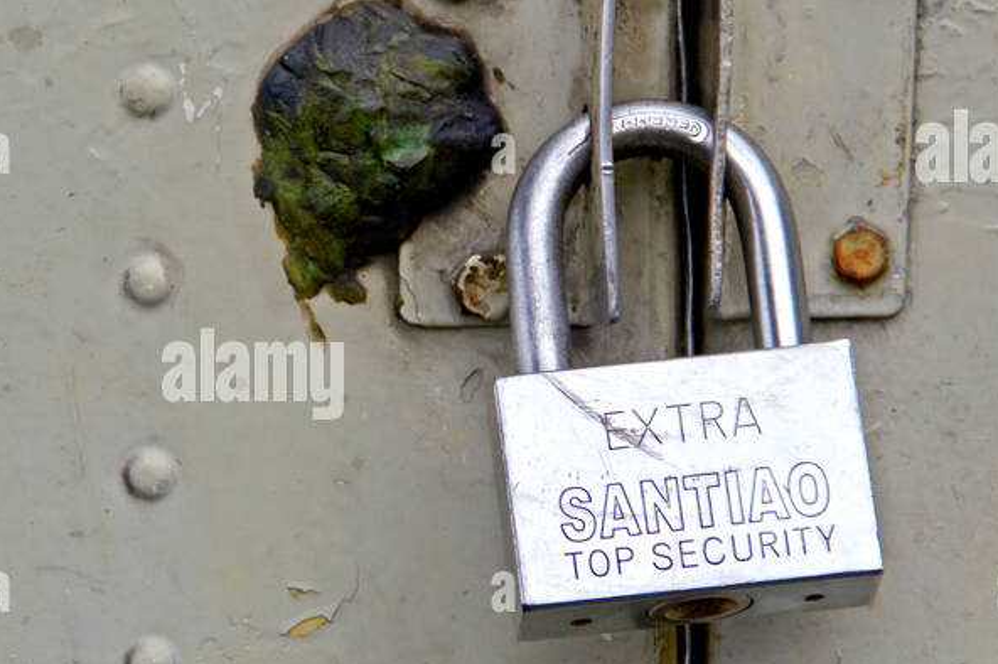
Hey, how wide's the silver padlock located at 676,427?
The silver padlock located at 676,427: about 56 mm.
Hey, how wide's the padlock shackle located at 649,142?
The padlock shackle located at 649,142: about 47 mm.
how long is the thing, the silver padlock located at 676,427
Around 82 mm, longest side.
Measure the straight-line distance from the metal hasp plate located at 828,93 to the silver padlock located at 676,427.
About 82 mm.
